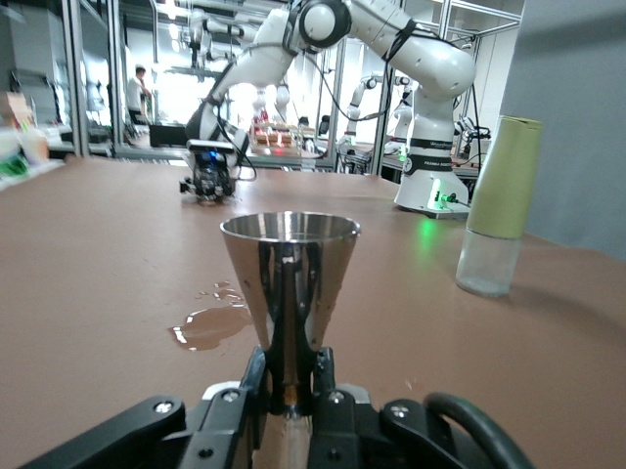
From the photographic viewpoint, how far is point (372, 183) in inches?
56.86

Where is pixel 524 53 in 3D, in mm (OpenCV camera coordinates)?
(930, -827, 1673)

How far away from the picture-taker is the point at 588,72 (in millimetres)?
1394

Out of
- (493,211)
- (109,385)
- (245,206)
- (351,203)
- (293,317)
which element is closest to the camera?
(293,317)

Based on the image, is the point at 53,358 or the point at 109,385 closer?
the point at 109,385

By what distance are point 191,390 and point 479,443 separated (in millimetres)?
239

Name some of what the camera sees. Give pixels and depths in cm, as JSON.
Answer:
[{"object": "upright steel jigger", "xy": [290, 283], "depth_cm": 11.8}]

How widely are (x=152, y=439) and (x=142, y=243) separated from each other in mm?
530

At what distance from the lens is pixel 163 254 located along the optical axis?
0.546 m

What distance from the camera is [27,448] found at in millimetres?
225

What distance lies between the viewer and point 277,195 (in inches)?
41.12

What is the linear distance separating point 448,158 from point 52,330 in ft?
2.984

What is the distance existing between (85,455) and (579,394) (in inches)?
14.93

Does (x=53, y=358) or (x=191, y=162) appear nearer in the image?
(x=53, y=358)

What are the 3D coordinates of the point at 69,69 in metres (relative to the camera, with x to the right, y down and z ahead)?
(-0.822, -0.565, 1.255)

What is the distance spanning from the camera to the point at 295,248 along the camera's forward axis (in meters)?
0.114

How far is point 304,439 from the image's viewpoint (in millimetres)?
135

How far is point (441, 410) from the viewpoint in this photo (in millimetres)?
119
